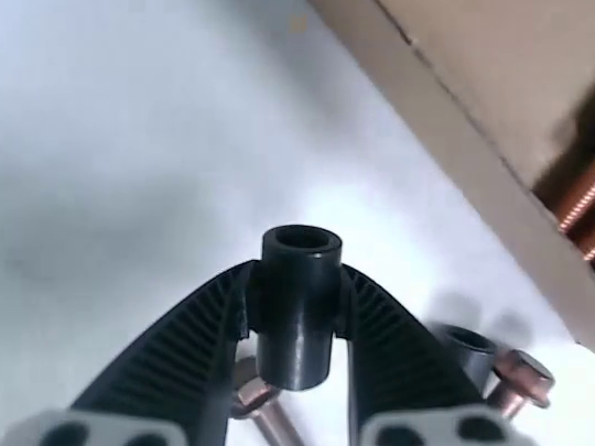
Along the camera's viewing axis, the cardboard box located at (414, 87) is 11.4 centimeters out.
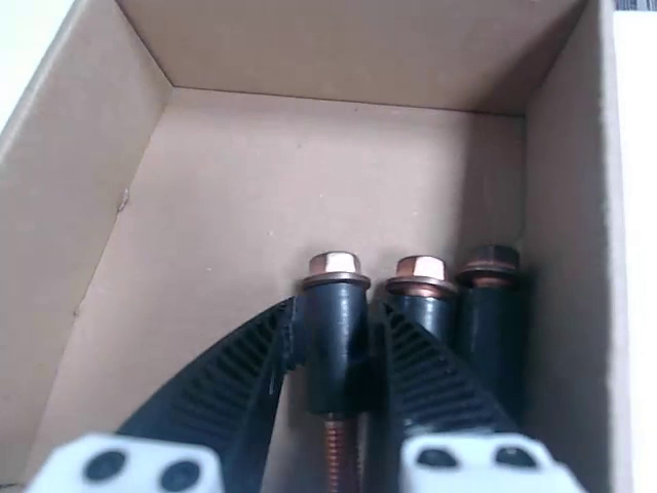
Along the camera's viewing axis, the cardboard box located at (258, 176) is 16.4 centimeters out.
